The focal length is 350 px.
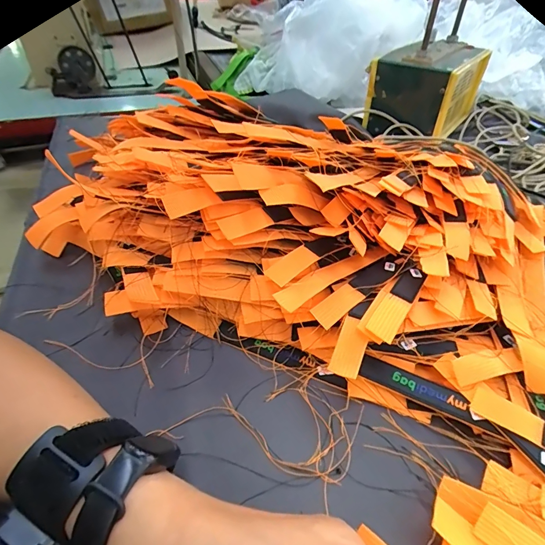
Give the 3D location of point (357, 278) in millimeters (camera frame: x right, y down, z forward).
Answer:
(68, 5, 280)

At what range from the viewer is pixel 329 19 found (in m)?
0.629

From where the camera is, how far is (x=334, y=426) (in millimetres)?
252

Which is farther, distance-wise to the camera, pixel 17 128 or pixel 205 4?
pixel 205 4

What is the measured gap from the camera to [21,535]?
164mm

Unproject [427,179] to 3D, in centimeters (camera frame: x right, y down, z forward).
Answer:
(15.1, -9.0, 34.0)

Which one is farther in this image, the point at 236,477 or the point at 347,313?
the point at 347,313

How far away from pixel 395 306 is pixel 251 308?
11.1cm

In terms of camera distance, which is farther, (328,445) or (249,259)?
(249,259)

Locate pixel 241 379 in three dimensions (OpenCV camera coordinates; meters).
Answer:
(-0.024, 0.083, 0.272)

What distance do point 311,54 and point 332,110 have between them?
0.104 metres

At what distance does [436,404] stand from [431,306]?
7.5 centimetres

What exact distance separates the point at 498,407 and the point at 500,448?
27 millimetres

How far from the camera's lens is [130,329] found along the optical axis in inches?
11.57

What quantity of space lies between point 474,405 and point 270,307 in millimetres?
163

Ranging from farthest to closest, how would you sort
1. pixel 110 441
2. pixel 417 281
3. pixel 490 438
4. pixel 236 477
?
pixel 417 281, pixel 490 438, pixel 236 477, pixel 110 441

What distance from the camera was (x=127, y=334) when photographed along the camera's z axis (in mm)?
291

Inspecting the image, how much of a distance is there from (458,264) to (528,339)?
8.1cm

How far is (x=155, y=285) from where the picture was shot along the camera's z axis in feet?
0.948

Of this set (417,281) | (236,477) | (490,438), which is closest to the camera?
(236,477)

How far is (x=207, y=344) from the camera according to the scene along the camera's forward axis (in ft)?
0.963

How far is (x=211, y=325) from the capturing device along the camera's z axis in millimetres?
299

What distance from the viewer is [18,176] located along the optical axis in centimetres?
148.7
